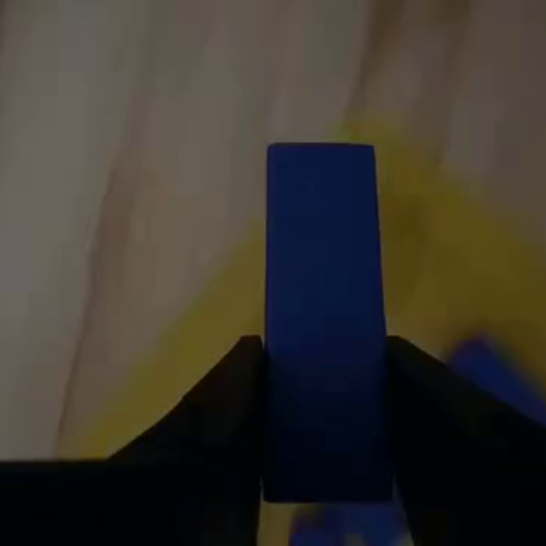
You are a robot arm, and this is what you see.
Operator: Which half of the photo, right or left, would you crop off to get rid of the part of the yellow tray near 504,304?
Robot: Right.
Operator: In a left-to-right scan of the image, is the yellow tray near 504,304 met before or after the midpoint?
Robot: After.
